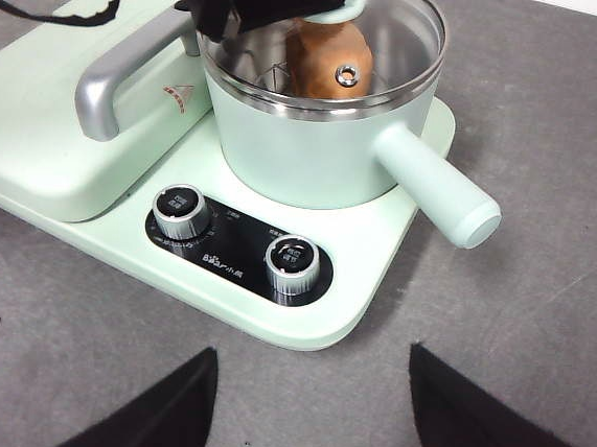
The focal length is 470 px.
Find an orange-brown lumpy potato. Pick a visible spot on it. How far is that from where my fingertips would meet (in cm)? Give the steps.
Where the fingertips would meet: pixel (316, 362), depth ≈ 12.3 cm
Orange-brown lumpy potato: pixel (327, 56), depth ≈ 29.7 cm
Ahead = object depth - fingertip depth = 29.7 - 12.3 = 17.4 cm
Right of the fingertips ≈ 0.8 cm
Down from the fingertips ≈ -15.0 cm
Total distance = sqrt(ahead^2 + right^2 + down^2) = sqrt(17.4^2 + 0.8^2 + (-15.0)^2) = 23.0 cm
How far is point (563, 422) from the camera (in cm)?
30.1
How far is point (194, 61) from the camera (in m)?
0.37
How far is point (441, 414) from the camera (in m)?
0.10
